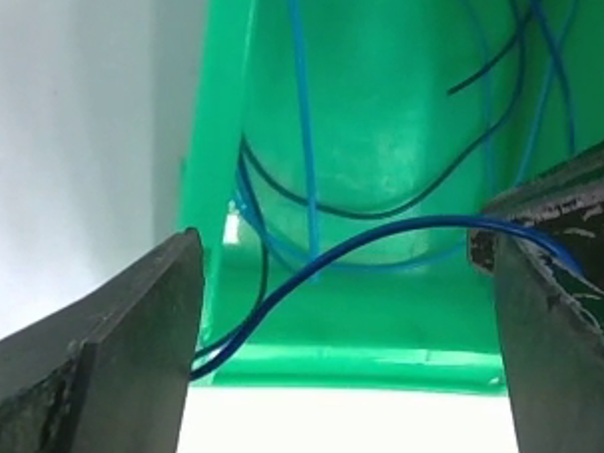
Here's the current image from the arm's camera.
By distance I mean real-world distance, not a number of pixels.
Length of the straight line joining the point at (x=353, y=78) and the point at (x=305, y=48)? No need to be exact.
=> 2 centimeters.
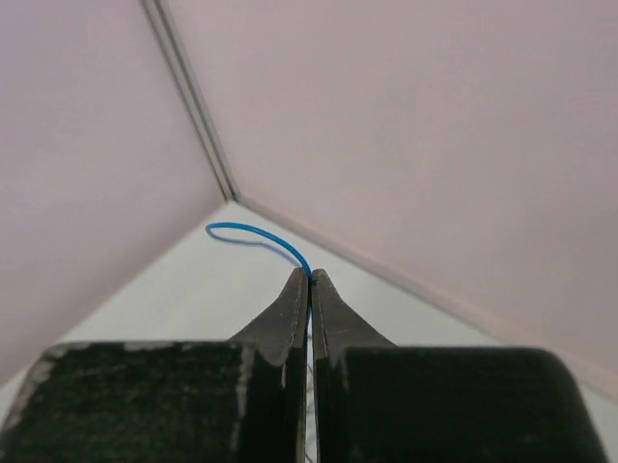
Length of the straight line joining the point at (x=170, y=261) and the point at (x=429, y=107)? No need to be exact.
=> 57 centimeters.
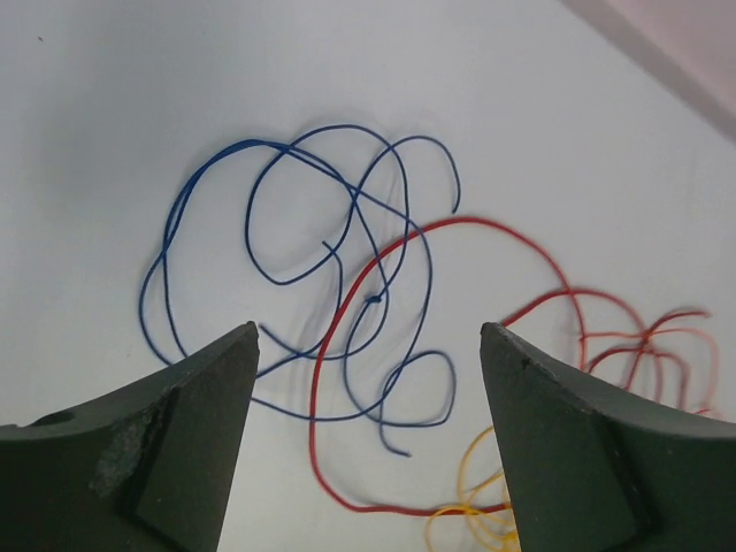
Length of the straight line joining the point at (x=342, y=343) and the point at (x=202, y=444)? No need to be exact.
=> 15 centimeters.
